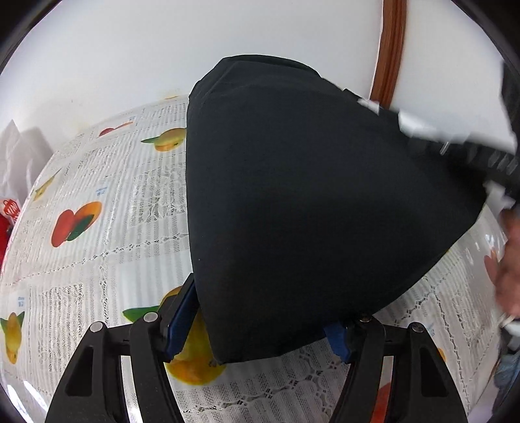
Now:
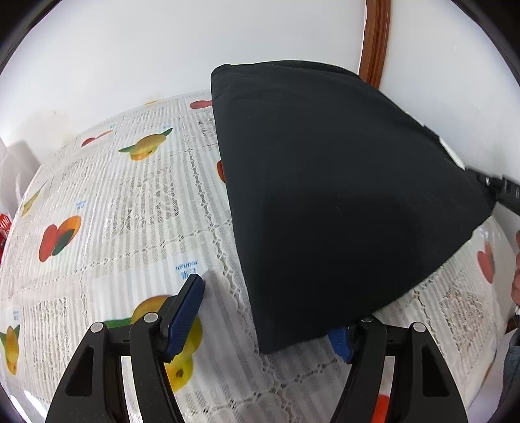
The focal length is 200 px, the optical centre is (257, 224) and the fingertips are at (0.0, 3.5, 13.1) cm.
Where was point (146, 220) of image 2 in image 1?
[176, 208]
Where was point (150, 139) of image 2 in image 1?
[175, 132]
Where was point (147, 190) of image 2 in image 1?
[176, 179]
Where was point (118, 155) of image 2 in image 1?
[141, 145]
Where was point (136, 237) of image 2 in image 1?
[165, 225]
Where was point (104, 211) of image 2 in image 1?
[128, 198]
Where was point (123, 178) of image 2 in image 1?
[148, 167]
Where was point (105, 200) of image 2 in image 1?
[129, 187]
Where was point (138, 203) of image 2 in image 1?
[167, 191]
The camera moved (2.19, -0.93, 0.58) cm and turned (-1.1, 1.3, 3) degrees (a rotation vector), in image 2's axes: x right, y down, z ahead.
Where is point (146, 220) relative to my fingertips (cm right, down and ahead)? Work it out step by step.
Same point in image 1: (176, 208)
Lens distortion: too large to triangulate
Depth ~ 15.3 cm
Right of the camera ~ -9.5 cm
Down from the camera ~ -0.3 cm
Offset = (right, down, depth) - fingertips = (-9.5, -0.3, 15.3) - (0.0, 3.5, 13.1) = (-9.5, -3.8, 2.2) cm
Between the fingers? no
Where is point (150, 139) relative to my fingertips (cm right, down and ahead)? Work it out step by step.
Same point in image 1: (175, 132)
Lens distortion: too large to triangulate
Depth ~ 24.4 cm
Right of the camera ~ -15.7 cm
Down from the camera ~ -12.5 cm
Offset = (right, down, depth) - fingertips = (-15.7, -12.5, 24.4) - (0.0, 3.5, 13.1) = (-15.7, -16.0, 11.3) cm
Between the fingers? no
